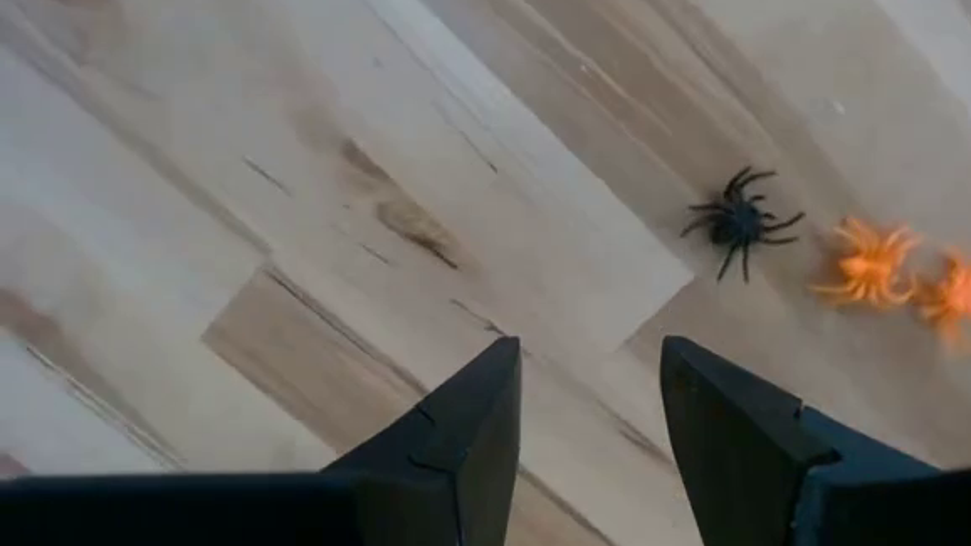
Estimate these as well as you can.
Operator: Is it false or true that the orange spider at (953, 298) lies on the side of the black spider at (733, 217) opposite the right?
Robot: False
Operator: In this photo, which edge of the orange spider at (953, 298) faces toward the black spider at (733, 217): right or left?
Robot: Left
